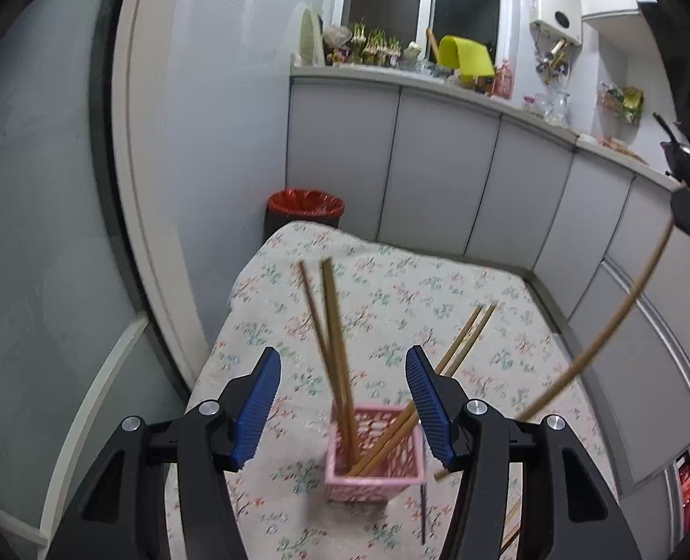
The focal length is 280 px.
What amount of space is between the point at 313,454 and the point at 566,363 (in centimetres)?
47.4

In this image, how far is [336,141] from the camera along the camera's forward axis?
0.95 meters

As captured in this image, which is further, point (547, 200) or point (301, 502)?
point (547, 200)

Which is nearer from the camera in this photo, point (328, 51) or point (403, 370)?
point (403, 370)

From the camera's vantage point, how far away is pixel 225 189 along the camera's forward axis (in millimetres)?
591

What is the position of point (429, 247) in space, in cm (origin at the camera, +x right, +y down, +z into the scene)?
(36.0, -14.1, 116.5)

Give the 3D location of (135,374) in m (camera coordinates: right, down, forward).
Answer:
(-0.212, 0.094, 0.214)

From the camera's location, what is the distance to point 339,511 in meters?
0.21

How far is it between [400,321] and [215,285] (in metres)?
0.44

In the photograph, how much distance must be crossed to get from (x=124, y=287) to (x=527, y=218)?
4.339 ft

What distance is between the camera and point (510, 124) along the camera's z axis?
81.8cm

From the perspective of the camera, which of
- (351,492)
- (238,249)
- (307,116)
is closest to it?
(351,492)

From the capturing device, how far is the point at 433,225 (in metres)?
1.10

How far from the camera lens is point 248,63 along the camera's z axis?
509 millimetres

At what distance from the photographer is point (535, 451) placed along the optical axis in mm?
57

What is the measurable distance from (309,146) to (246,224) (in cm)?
43.1

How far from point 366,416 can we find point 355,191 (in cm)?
95.1

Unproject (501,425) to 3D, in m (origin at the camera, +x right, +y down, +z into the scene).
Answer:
(0.045, 0.041, 0.063)

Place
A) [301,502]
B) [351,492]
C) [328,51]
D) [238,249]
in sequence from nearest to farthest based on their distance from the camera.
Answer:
[351,492] < [301,502] < [238,249] < [328,51]

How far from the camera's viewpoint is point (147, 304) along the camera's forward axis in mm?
228

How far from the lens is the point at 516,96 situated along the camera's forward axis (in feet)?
3.70

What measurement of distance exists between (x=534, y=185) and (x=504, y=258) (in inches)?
14.58
